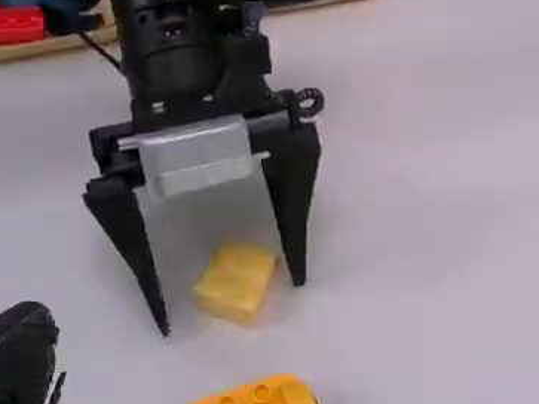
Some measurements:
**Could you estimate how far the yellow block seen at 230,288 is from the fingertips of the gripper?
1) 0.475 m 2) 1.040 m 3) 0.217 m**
3

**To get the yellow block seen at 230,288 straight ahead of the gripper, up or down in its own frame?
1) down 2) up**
1

